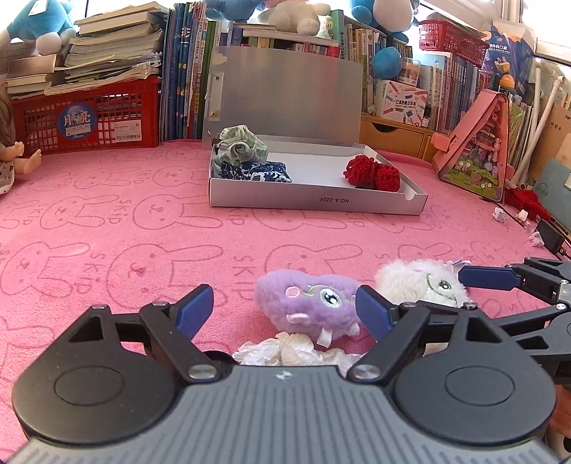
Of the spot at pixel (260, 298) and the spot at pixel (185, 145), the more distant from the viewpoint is the spot at pixel (185, 145).
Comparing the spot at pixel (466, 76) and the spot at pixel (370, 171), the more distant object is the spot at pixel (466, 76).
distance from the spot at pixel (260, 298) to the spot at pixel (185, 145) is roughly 429 mm
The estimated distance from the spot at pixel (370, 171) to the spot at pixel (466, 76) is 538 mm.
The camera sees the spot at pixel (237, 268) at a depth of 235 mm.
